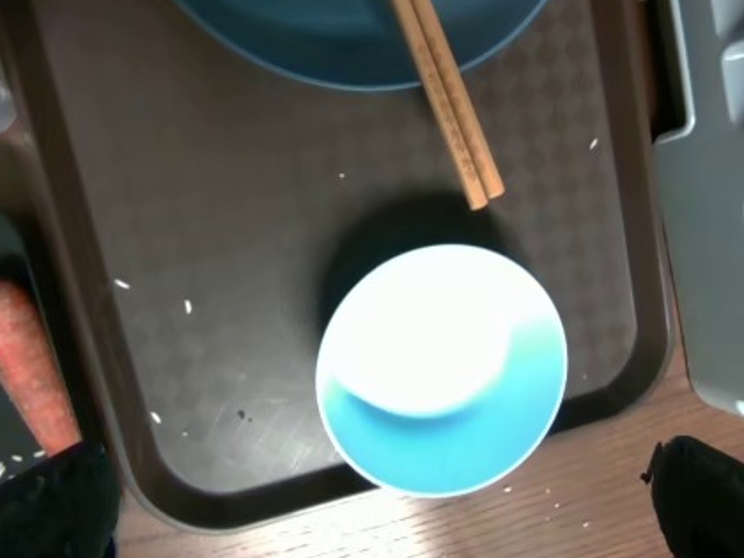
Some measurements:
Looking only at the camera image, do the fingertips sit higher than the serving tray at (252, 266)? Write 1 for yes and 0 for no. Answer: 0.
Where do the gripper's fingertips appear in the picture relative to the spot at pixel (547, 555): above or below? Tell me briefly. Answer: The gripper's fingertips appear above the spot at pixel (547, 555) in the picture.
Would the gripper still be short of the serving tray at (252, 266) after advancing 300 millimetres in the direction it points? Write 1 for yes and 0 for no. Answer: 0
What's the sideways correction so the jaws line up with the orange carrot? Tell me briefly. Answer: 157 millimetres to the left.
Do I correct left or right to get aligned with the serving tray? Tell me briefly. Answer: Pretty sure it's left.
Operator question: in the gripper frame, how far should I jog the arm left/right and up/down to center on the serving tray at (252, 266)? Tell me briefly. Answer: Shift 63 millimetres to the left and 55 millimetres down.
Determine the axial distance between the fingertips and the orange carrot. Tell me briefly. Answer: The orange carrot: 135 millimetres.
